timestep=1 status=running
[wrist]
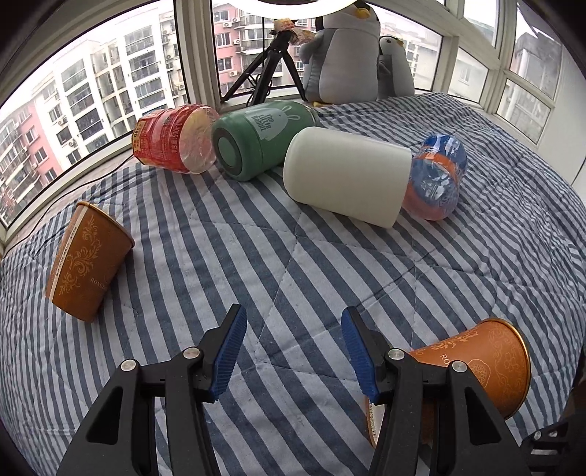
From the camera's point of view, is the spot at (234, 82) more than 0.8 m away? no
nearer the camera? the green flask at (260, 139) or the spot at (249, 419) the spot at (249, 419)
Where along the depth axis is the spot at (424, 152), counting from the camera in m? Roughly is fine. 0.18 m
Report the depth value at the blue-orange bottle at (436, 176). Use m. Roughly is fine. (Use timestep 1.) 0.16 m
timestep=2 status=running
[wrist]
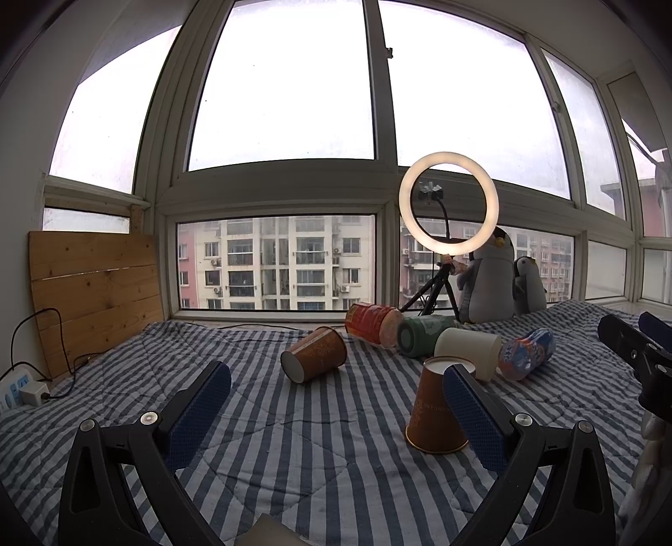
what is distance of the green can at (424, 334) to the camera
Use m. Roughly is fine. 0.43 m
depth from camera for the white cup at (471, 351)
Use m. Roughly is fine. 0.34 m
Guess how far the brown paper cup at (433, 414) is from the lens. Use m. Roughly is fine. 0.20 m
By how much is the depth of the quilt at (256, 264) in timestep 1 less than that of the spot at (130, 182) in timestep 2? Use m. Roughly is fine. 0.40 m
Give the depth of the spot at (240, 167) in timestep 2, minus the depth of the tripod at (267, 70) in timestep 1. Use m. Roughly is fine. 0.36 m
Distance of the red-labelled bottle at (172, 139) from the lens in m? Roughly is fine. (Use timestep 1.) 0.19 m
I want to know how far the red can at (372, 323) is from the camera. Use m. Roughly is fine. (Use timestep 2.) 0.49 m
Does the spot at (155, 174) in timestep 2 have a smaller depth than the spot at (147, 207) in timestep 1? no
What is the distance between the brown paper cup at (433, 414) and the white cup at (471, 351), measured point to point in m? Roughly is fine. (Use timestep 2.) 0.18 m
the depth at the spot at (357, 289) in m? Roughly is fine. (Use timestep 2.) 0.78 m
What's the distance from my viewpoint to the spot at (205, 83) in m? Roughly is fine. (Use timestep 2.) 0.61 m
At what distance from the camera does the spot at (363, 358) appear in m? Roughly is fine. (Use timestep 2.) 0.46 m
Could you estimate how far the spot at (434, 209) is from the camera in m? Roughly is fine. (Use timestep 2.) 0.65 m
